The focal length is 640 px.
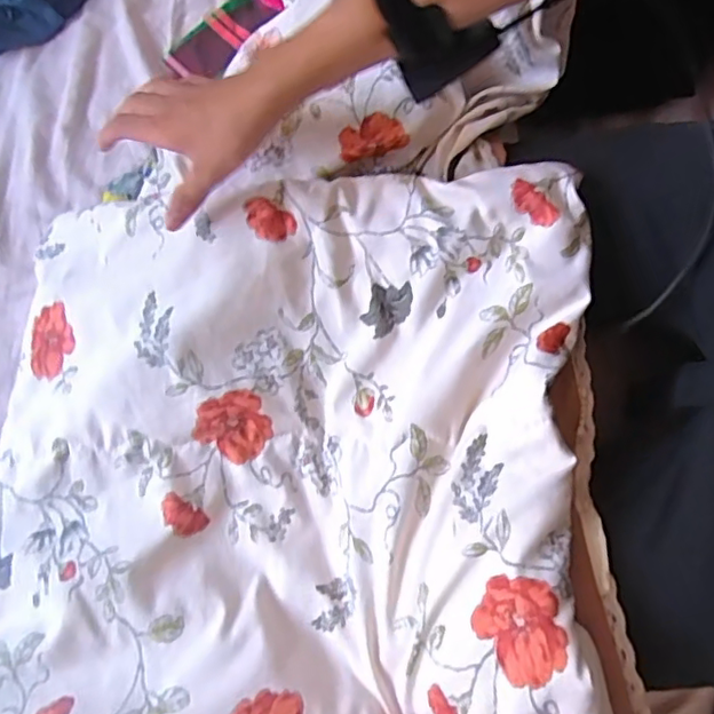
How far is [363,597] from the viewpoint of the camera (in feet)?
1.51

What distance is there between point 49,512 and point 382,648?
0.864 ft

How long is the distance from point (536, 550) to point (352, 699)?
0.530 ft

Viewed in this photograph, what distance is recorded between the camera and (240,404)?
1.600 ft

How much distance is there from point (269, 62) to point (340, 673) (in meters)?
0.41

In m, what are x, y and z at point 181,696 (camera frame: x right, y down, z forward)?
(-0.111, 0.212, 0.450)

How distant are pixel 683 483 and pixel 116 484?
15.62 inches

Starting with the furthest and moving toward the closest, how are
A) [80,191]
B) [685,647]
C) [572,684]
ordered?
[80,191] → [685,647] → [572,684]

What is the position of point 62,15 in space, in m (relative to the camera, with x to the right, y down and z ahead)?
(-0.301, -0.352, 0.629)

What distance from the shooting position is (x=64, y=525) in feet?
1.66

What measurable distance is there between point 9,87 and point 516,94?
49.5 centimetres

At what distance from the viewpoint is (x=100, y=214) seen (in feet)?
1.73

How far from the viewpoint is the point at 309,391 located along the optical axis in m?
0.50

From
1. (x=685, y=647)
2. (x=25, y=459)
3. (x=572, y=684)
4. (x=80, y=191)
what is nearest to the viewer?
(x=572, y=684)

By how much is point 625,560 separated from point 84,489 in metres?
0.38

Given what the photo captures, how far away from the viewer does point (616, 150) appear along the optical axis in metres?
0.48

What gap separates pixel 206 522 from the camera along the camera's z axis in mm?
494

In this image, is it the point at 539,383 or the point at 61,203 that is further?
the point at 61,203

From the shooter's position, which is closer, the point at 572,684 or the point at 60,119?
the point at 572,684

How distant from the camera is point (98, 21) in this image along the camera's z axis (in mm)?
639

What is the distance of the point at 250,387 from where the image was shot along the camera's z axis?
490 millimetres

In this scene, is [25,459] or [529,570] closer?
[529,570]

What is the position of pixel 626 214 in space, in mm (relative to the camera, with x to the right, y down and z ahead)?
(205, -110, 471)
